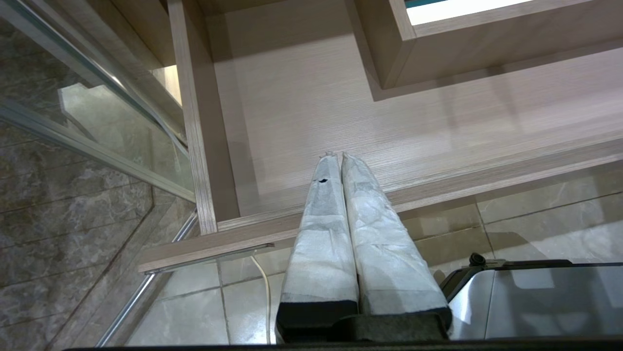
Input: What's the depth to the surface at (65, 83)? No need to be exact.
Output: Close to 34 cm.
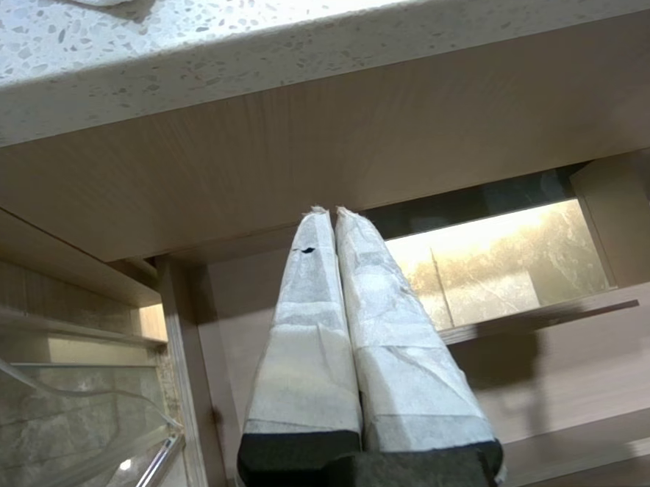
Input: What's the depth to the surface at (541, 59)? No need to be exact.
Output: Close to 29 cm.
